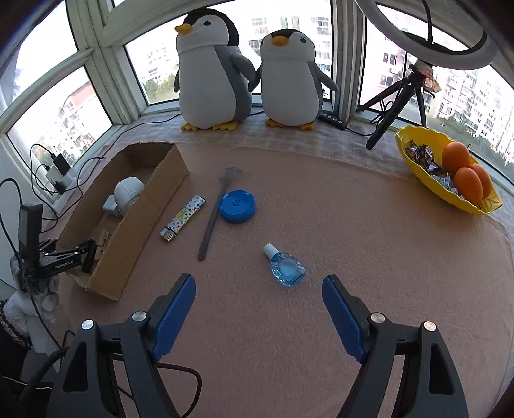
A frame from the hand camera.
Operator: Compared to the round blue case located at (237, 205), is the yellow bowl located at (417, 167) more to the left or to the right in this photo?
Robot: Right.
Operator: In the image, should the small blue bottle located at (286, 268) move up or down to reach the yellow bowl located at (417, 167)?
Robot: Up.
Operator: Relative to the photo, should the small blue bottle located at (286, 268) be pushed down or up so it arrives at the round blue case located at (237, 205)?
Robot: Up.
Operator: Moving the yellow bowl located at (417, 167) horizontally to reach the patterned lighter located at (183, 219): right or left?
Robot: Left.
